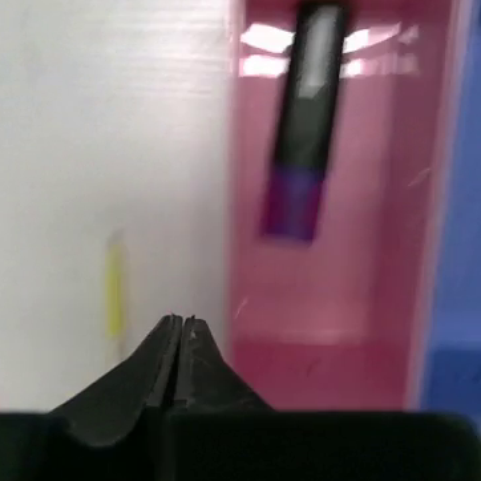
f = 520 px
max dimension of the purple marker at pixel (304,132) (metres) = 0.094
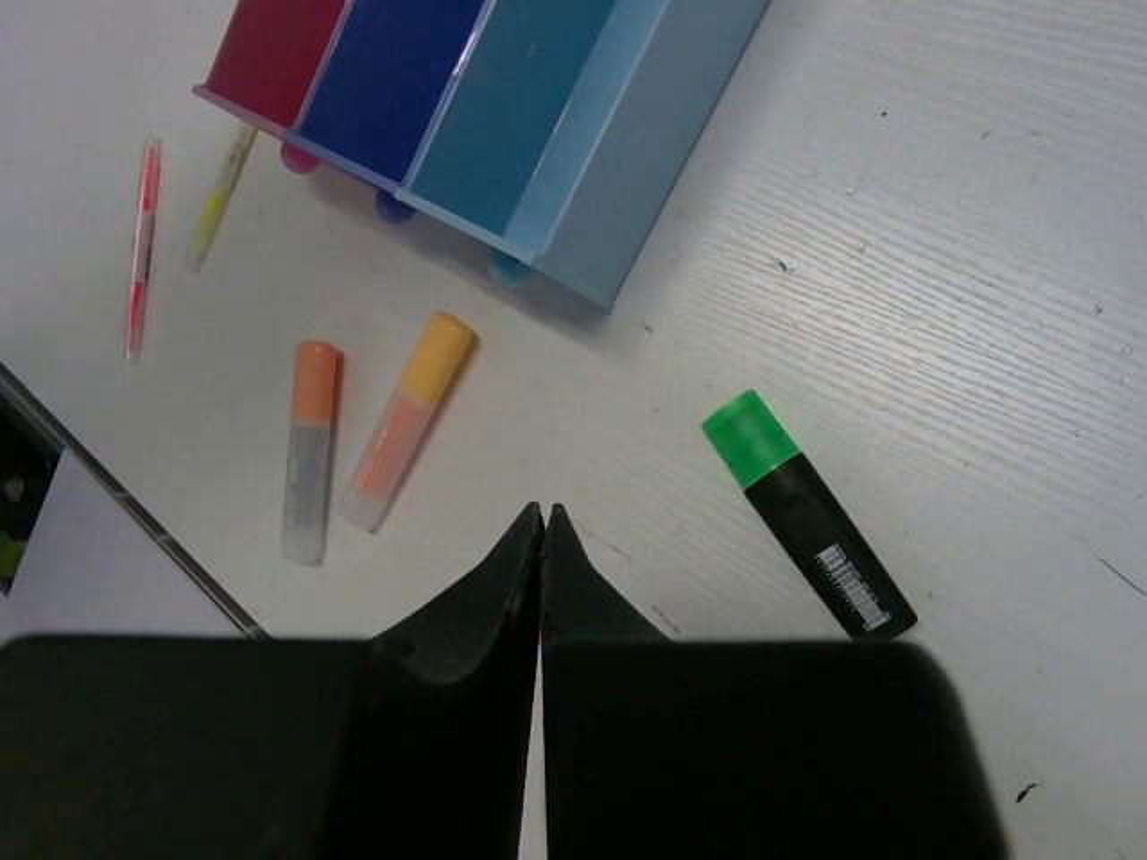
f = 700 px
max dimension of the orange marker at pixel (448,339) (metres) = 0.117
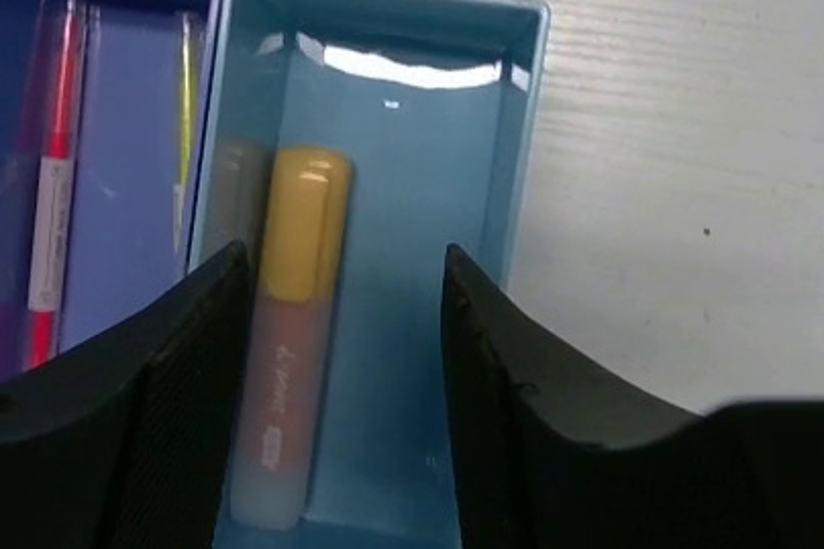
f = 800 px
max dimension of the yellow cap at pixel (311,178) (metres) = 0.045
